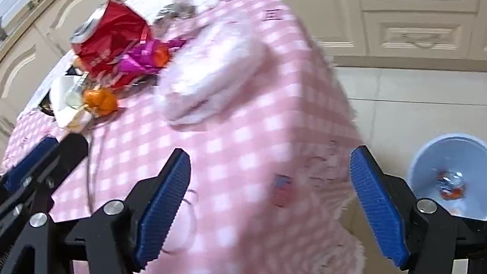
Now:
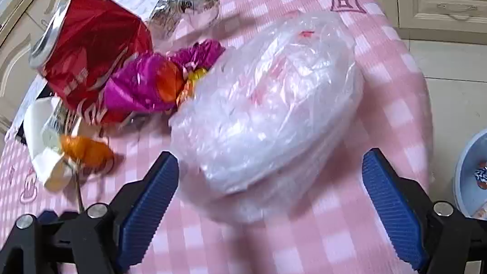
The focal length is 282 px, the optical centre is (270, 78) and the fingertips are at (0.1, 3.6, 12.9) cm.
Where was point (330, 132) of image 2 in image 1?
[242, 74]
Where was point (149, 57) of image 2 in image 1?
[152, 41]
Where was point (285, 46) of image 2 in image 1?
[220, 29]
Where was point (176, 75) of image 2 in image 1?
[166, 52]
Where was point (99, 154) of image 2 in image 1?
[111, 103]
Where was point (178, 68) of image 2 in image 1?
[167, 49]
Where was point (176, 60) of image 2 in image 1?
[167, 45]
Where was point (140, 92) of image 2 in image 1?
[143, 61]
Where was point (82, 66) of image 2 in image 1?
[107, 47]
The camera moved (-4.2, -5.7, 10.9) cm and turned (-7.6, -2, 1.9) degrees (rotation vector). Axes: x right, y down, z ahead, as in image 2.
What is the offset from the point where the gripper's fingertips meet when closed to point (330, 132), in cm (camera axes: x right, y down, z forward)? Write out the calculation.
Same point in image 1: (242, 74)
Lens distortion: small
Corrected for the turn = (242, 74) rotated by (7.6, 2, -1.9) degrees = (251, 37)
Shift in y = 37 - 132 = -95 px
Pixels from centre = 37 - 78 = -41 px
Depth = (focal length * move down - pixels from centre * move ahead) / shift = (282 * (-5.7) - (-41) * 10.9) / (-95) = (-1607.4 - (-446.9)) / (-95) = -1160.5 / (-95) = 12.2 cm
Right of the camera = (x - centre x) * depth / focal length = (330 - 270) * 12.2 / 282 = 2.6 cm
Down from the camera = (y - centre y) * depth / focal length = (132 - 78) * 12.2 / 282 = 2.3 cm
From the fingertips = (right, down, depth) - fingertips = (2.6, 2.3, 12.2) - (0.1, 3.6, 12.9) = (2.5, -1.3, -0.7) cm
Would the fingertips close on that exact spot? maybe
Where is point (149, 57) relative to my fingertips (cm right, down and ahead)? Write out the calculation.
Same point in image 1: (152, 41)
Lens distortion: small
Corrected for the turn = (152, 41) rotated by (7.6, 2, -1.9) degrees = (159, 7)
Shift in y = 7 - 57 = -50 px
Pixels from centre = 7 - 78 = -71 px
Depth = (focal length * move down - pixels from centre * move ahead) / shift = (282 * (-5.7) - (-71) * 10.9) / (-50) = (-1607.4 - (-773.9)) / (-50) = -833.5 / (-50) = 16.7 cm
Right of the camera ≈ -7.7 cm
Down from the camera ≈ -1.4 cm
From the fingertips = (right, down, depth) - fingertips = (-7.7, -1.4, 16.7) - (0.1, 3.6, 12.9) = (-7.8, -5.0, 3.8) cm
Would the fingertips close on that exact spot? no
